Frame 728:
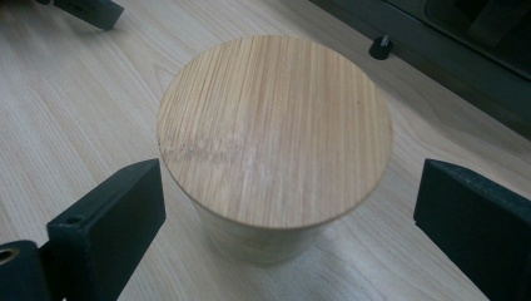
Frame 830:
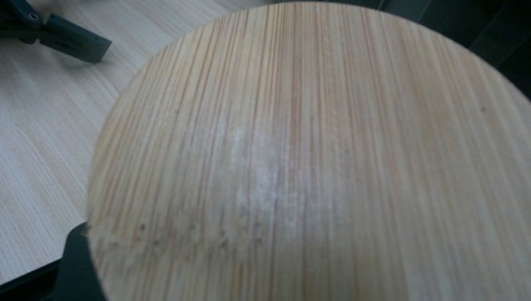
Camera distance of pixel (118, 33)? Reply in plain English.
It's about 0.222 meters away.
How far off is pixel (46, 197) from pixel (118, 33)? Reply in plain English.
It comes to 0.142 meters.
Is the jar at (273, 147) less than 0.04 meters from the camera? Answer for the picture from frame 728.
Nope
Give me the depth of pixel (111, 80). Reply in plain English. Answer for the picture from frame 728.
Depth: 0.182 meters.
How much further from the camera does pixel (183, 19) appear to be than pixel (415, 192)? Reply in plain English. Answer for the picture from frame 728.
It's 0.070 meters farther away.
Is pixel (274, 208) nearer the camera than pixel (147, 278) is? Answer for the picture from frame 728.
Yep
